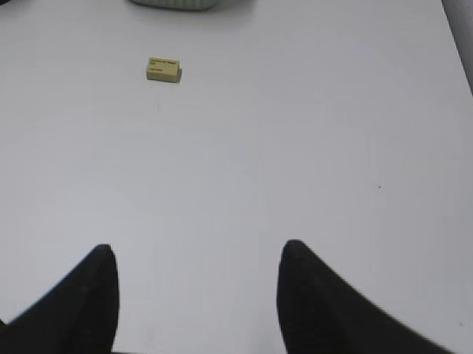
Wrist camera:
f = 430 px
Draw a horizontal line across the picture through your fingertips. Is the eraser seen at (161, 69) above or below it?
Above.
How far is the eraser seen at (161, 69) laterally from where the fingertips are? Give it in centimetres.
3 centimetres left.
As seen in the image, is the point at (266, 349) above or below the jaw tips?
Below.
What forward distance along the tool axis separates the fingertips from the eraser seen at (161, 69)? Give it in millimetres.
347 millimetres.
